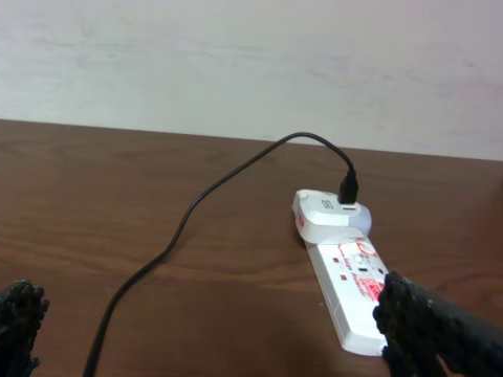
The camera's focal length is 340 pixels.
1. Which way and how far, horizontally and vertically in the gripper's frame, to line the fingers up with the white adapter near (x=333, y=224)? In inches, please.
5.0 inches right, then 3.9 inches down.
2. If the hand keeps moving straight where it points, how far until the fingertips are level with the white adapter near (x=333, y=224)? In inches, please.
Approximately 8.4 inches.
